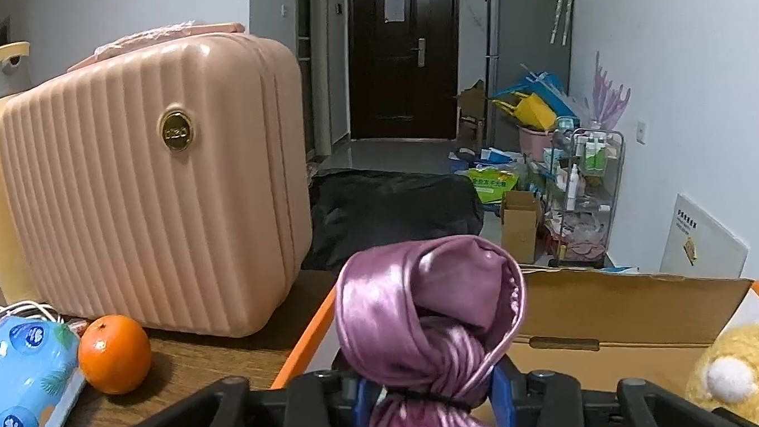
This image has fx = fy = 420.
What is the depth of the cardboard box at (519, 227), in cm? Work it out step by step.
Real span ≈ 17.0 cm
Edge pixels: (502, 226), (537, 229)
Span in pixels = sqrt((537 - 502)^2 + (229 - 226)^2) = 35 px
Distance = focal length * real span / span in pixels = 420 * 17.0 / 35 = 204.0 cm
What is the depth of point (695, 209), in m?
1.125
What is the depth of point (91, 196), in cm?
24.2
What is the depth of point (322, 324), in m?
0.232
